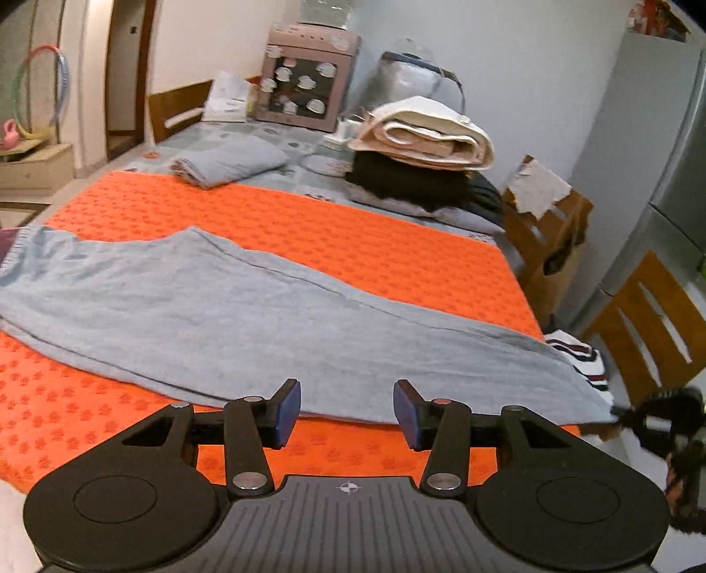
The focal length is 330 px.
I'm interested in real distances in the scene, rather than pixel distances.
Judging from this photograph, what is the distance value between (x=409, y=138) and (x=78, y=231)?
542mm

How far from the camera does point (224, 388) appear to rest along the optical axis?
251 millimetres

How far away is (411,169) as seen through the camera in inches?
21.02

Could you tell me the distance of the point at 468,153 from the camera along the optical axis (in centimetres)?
48.9

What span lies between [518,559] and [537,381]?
0.362m

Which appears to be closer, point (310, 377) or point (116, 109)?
point (310, 377)

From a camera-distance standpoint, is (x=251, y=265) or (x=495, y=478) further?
(x=251, y=265)

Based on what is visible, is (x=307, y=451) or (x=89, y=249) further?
(x=89, y=249)

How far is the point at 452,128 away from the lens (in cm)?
46.7

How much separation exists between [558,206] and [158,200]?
3.802 ft

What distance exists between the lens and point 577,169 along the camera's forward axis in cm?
110.7

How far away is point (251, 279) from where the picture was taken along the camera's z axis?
13.81 inches

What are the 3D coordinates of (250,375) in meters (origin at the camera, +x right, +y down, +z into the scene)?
(-0.082, 0.059, 0.267)

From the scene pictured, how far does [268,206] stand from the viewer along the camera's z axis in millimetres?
498

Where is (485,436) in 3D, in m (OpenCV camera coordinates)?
(0.044, 0.041, 0.093)

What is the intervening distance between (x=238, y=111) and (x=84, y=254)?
0.762 meters

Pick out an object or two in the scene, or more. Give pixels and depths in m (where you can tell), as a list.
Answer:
- fridge [653, 132]
- long grey garment [220, 308]: 0.312 m
- folded grey garment [230, 161]: 0.539 m
- orange mat [353, 247]: 0.460 m
- cardboard box [546, 219]: 0.986 m
- wooden chair [653, 317]

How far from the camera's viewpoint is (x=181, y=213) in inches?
17.20
